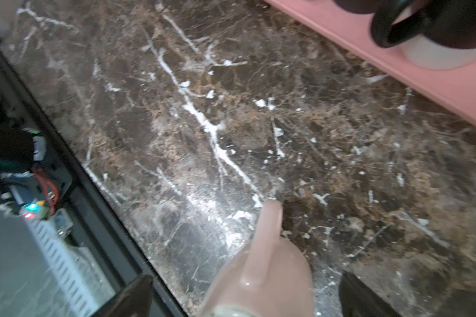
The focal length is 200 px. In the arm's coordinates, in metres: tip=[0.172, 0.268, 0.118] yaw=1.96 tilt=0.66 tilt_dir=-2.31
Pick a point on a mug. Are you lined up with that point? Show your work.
Mug: pixel (457, 23)
Where the gripper would land if it went straight down: (253, 270)
Gap right in the image ≈ 0.124 m
Gap up in the image ≈ 0.141 m
Image right, in the arm's axes = (cos(yaw), sin(yaw)) = (cos(1.96), sin(1.96)) = (-0.379, 0.925)
Image up, in the arm's axes = (-sin(yaw), cos(yaw)) = (-0.925, -0.379)
Move = gap right × image right + gap up × image up = 0.124 × (-0.379, 0.925) + 0.141 × (-0.925, -0.379) = (-0.177, 0.061) m
Target = tip + move = (0.172, 0.268) + (-0.177, 0.061) = (-0.005, 0.329) m
Length of the move = √((-0.177)² + 0.061²) = 0.187 m
Lined up (within 0.02 m)? 0.187 ≥ 0.02, so no
